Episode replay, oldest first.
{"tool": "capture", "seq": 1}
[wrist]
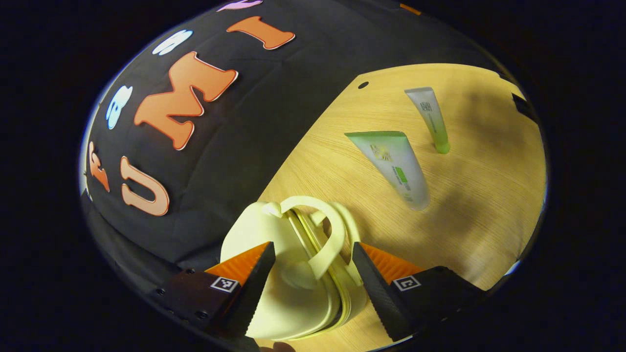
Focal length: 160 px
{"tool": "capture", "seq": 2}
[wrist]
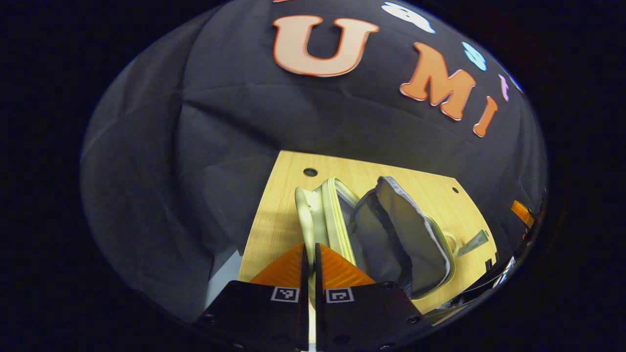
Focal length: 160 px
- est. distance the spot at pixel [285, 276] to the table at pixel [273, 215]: 0.319 meters.
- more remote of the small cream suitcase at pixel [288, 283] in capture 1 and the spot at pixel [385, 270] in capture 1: The small cream suitcase at pixel [288, 283] in capture 1.
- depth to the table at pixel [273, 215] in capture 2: 0.386 meters.
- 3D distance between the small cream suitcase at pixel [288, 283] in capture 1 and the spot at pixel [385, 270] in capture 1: 0.103 meters.
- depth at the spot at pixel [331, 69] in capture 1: 0.504 meters.
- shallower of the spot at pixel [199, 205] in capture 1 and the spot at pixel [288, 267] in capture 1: The spot at pixel [288, 267] in capture 1.
